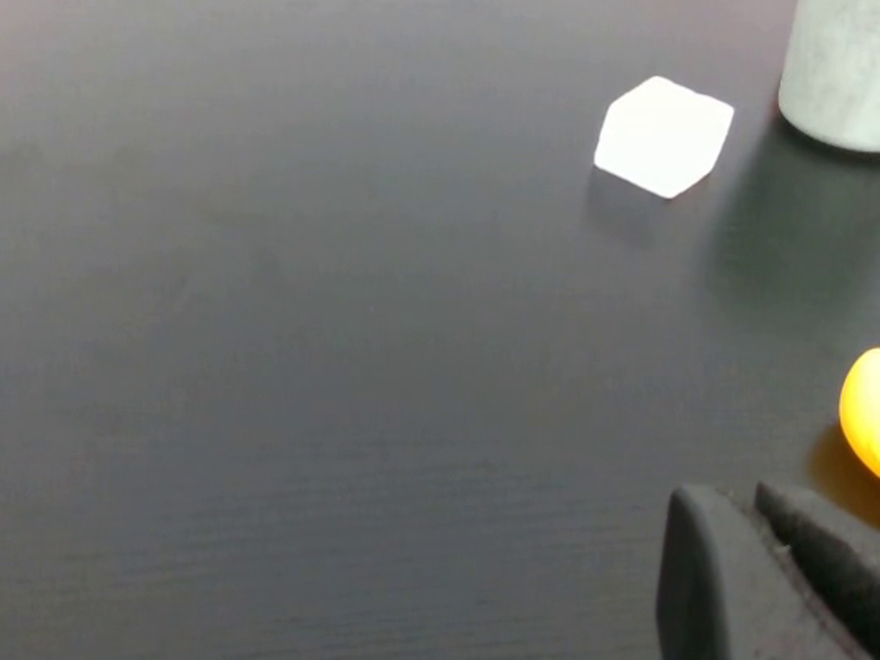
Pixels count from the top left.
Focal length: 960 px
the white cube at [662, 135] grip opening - 2 inches
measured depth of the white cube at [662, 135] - 14 inches
